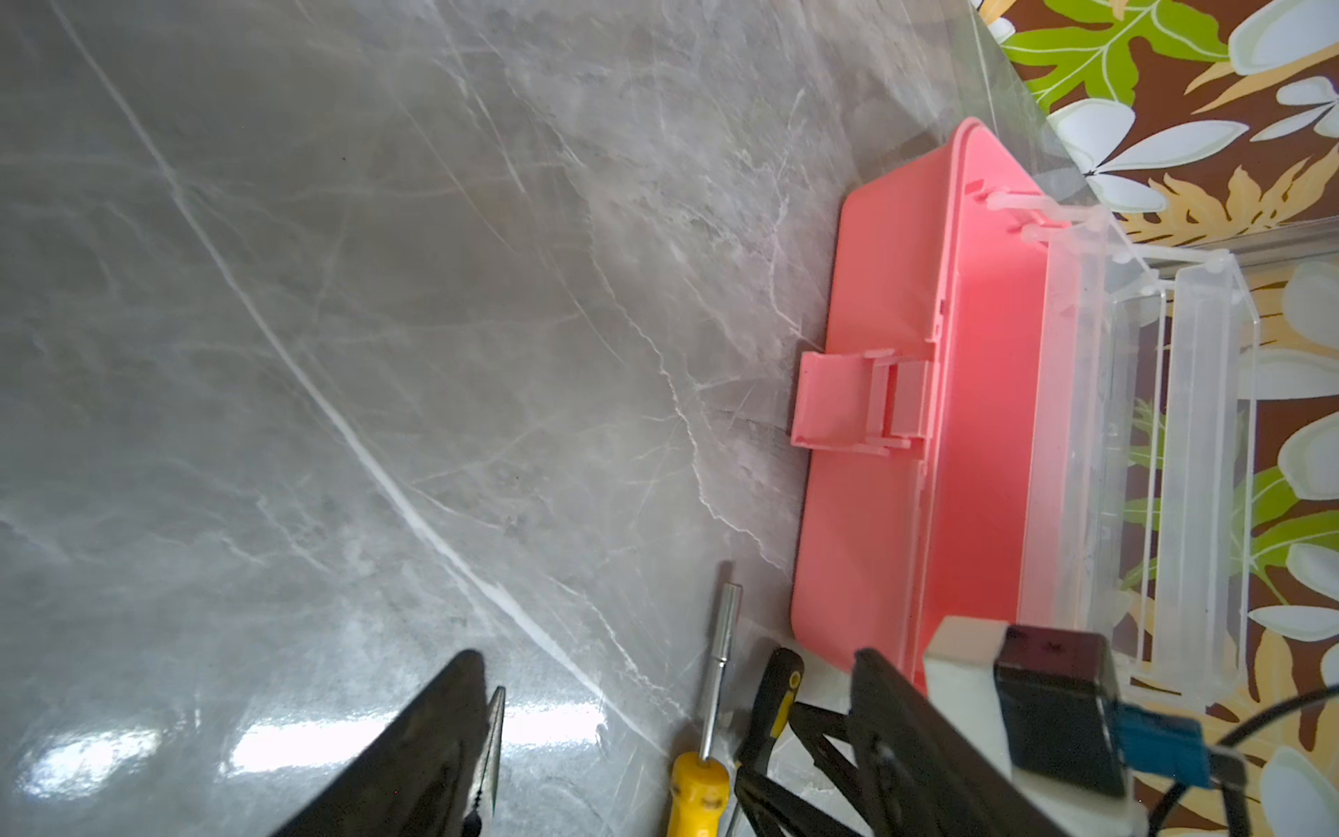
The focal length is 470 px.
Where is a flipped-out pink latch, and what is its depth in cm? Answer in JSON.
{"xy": [862, 399], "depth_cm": 23.2}
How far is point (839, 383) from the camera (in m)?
0.242
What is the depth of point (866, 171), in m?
0.295
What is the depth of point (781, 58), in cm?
25.4
